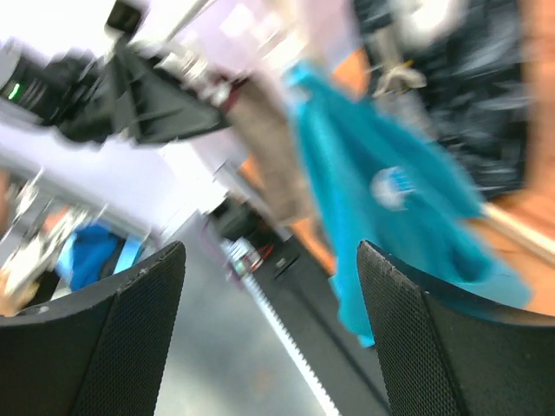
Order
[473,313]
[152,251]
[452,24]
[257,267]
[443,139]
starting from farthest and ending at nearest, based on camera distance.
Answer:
[152,251]
[257,267]
[443,139]
[452,24]
[473,313]

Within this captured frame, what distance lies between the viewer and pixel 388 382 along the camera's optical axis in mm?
110

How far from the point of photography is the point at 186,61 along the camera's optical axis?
1.155ft

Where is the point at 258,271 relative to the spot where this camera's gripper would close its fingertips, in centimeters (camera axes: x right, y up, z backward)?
(-2.9, -11.3, -53.9)

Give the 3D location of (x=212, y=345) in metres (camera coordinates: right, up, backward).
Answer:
(-0.122, -0.275, -0.662)

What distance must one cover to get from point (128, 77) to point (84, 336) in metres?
0.303

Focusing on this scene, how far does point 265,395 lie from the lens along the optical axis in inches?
21.67

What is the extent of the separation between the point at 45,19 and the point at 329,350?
74.7 cm

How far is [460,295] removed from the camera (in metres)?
0.087

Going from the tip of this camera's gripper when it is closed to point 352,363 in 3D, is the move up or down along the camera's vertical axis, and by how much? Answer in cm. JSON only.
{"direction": "down", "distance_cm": 21.6}

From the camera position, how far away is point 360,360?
498 mm

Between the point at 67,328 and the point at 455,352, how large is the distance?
0.078 meters

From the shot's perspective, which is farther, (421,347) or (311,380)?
(311,380)

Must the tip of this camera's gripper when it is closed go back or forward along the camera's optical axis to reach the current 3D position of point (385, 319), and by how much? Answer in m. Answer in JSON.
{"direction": "back", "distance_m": 0.037}

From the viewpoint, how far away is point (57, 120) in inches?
13.58

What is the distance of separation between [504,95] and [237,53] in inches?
22.30

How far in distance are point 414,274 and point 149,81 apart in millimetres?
298

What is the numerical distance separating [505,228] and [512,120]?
0.148m

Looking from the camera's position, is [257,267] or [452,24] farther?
[257,267]

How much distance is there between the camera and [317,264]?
620 millimetres

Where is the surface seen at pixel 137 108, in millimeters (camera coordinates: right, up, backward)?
(-130, 94, -319)

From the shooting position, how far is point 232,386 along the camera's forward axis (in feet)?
1.942

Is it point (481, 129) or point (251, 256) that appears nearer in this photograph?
point (481, 129)

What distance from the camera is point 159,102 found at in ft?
1.033

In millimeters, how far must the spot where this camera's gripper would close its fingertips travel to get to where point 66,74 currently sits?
332

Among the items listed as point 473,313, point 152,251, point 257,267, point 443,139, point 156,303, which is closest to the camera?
point 473,313

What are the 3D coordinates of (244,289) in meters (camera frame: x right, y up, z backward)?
(-0.059, -0.169, -0.688)
